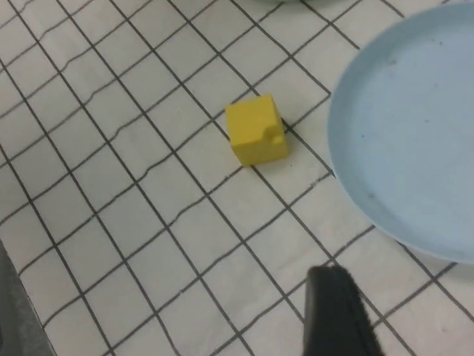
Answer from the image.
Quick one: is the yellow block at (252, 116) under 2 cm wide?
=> No.
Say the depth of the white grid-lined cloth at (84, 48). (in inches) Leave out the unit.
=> 21.0
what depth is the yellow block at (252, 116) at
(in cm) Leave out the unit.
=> 40.9
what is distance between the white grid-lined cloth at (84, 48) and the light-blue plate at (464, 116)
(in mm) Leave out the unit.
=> 327
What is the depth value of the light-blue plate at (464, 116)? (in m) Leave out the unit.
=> 0.393
